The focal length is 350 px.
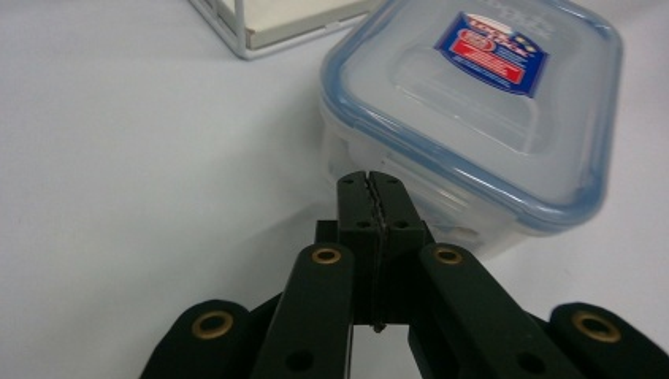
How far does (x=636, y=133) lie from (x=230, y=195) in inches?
8.66

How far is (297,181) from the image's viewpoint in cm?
14.3

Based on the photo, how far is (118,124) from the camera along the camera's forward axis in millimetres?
144

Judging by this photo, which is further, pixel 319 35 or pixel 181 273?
pixel 319 35

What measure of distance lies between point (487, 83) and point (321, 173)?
72 millimetres

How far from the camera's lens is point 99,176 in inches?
5.15

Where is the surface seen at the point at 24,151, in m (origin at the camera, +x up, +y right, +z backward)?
(0.015, -0.119, -0.131)

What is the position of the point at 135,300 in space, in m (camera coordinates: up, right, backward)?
(-0.036, -0.065, -0.111)

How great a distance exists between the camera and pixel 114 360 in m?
0.102

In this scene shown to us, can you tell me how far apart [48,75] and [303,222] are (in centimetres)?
13.2

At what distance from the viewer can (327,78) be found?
3.74 inches

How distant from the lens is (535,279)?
13.6 centimetres

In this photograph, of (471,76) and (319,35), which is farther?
(319,35)

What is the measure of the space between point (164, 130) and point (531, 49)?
0.148 m

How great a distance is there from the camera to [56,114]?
0.142m

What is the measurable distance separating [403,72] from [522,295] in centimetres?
9.6

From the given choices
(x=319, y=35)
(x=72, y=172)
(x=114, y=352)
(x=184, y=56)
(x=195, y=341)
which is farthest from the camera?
(x=319, y=35)

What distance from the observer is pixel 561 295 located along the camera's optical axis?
0.441ft

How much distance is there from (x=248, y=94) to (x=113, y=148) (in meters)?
0.061

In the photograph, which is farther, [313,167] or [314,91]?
[314,91]

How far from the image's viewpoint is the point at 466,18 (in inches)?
5.14

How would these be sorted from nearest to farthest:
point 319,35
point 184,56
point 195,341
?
point 195,341, point 184,56, point 319,35

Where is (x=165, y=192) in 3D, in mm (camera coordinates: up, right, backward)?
(-1, -65, -132)
